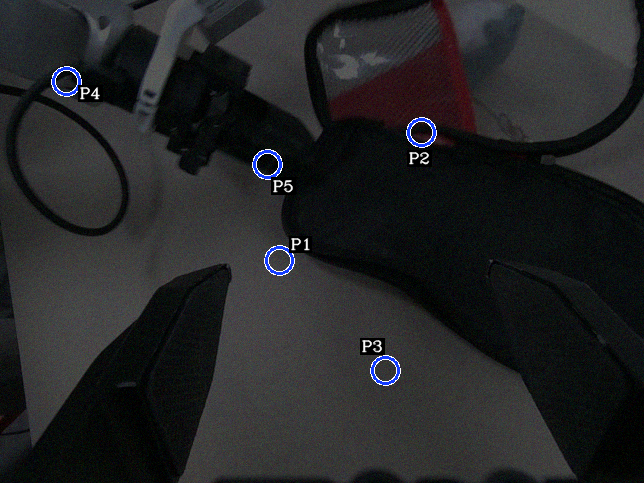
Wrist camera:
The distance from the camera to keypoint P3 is 23.2 cm.
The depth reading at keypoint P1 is 26.7 cm.
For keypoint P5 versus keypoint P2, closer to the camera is keypoint P5.
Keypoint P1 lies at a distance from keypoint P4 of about 15.7 cm.
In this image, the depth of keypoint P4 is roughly 21.0 cm.
